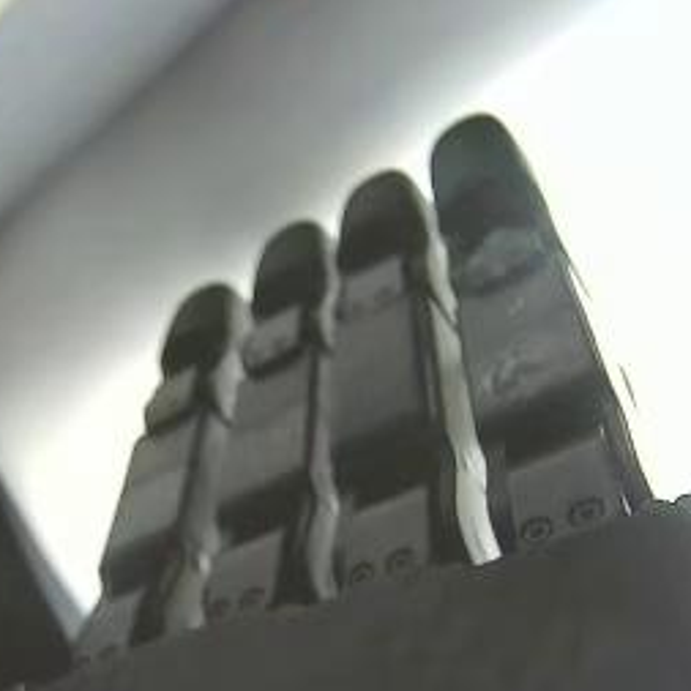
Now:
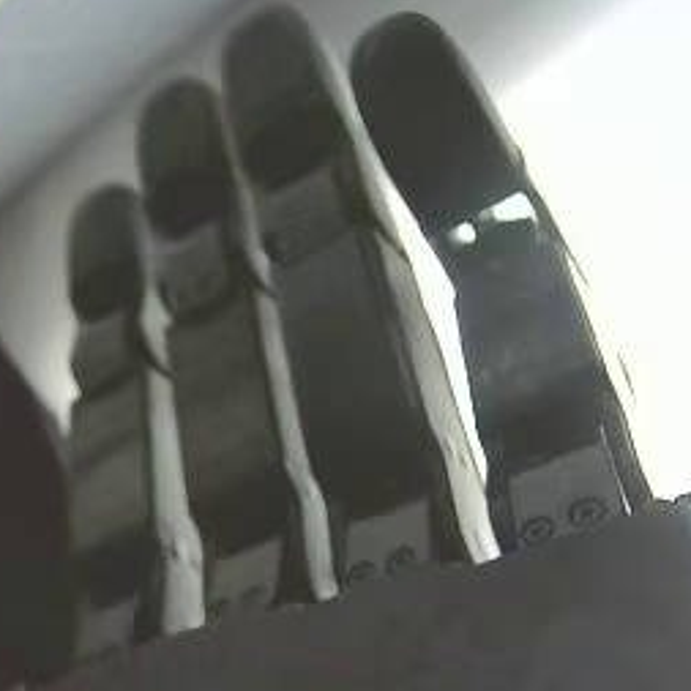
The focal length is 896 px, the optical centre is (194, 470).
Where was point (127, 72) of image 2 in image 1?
[44, 159]
